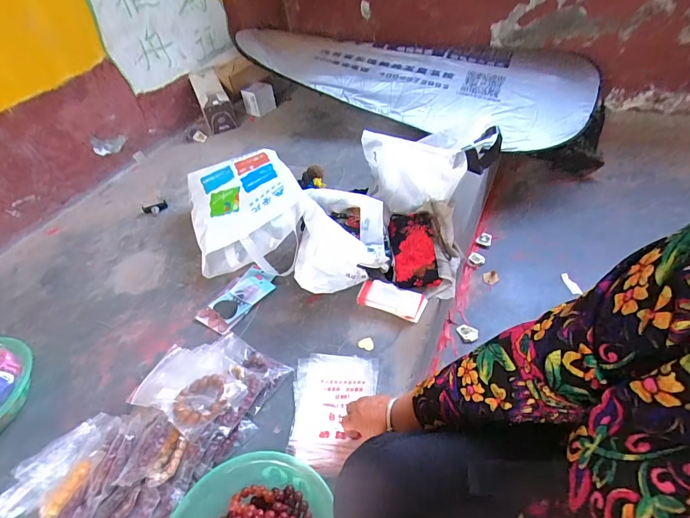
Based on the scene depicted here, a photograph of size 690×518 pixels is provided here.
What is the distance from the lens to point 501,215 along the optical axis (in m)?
1.265

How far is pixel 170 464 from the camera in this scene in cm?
57.5

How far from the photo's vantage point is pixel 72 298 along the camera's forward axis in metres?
0.942

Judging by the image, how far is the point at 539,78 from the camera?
1.472m

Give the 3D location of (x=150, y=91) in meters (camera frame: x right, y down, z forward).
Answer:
(-0.730, -0.627, 1.434)

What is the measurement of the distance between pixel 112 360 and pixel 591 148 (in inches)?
63.47

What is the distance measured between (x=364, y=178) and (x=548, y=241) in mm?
591

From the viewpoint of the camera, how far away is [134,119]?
55.44 inches

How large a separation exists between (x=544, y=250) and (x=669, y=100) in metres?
1.084

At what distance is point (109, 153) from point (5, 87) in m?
0.342

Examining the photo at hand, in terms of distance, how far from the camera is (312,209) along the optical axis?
882 millimetres

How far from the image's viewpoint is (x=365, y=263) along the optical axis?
805 mm

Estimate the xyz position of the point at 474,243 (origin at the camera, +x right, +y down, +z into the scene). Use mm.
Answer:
(405, -48, 1197)

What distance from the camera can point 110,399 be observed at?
72.8cm

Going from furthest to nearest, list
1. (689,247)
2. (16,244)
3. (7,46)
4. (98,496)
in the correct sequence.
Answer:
(16,244), (7,46), (98,496), (689,247)

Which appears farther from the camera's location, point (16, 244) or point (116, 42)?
point (116, 42)

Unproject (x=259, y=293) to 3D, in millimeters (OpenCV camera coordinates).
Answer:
(-194, 79, 867)

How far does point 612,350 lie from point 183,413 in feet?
1.892

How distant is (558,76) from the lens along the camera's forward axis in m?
1.475

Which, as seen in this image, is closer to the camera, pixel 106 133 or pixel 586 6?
pixel 106 133

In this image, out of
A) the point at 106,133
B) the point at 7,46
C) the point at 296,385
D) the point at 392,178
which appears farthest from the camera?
the point at 106,133

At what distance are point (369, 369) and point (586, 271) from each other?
0.772m

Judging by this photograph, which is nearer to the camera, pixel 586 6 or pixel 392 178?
pixel 392 178
